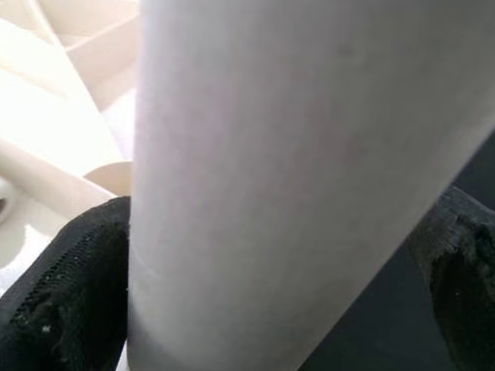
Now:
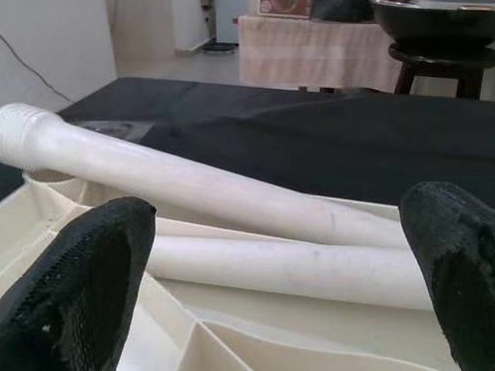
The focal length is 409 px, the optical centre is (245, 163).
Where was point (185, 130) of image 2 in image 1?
out of view
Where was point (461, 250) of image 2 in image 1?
on the gripper
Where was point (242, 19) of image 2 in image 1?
out of view
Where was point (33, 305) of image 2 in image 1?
on the gripper
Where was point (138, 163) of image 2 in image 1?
out of view
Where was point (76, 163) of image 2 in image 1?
out of view
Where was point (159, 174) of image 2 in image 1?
out of view
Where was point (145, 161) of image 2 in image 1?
out of view
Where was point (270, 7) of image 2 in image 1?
out of view
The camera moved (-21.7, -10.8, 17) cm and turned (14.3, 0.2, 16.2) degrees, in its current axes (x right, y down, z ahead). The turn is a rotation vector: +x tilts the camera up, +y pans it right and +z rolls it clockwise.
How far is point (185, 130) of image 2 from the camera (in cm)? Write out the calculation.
Same point in image 1: out of view, so can't triangulate
Estimated depth ≈ 44.6 cm
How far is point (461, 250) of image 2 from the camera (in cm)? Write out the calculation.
Same point in image 1: it moves with the camera, so can't triangulate
Estimated depth ≈ 7.5 cm
